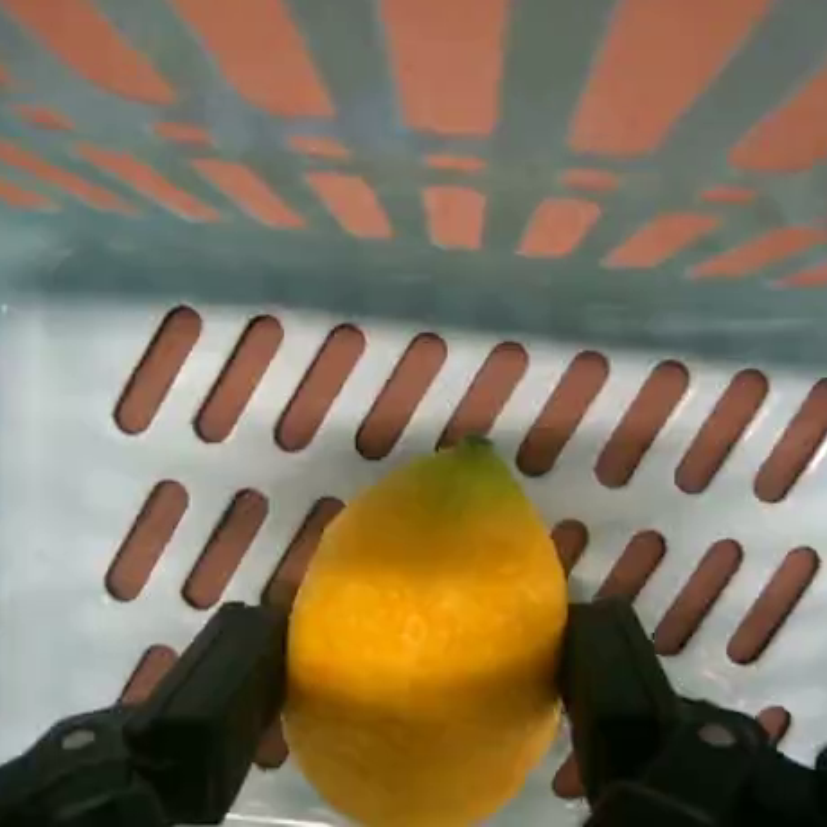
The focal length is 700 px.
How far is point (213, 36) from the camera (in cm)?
7.1
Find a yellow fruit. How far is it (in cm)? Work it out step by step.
Location: (425, 657)
Edges: (288, 627), (561, 639)
Apparent span = sqrt((561 - 288)^2 + (639 - 627)^2) = 273 px
True span ≈ 4.9 cm
Distance = focal length * true span / apparent span = 700 * 4.9 / 273 = 12.6 cm
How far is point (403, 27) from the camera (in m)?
0.06
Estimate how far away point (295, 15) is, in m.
0.06
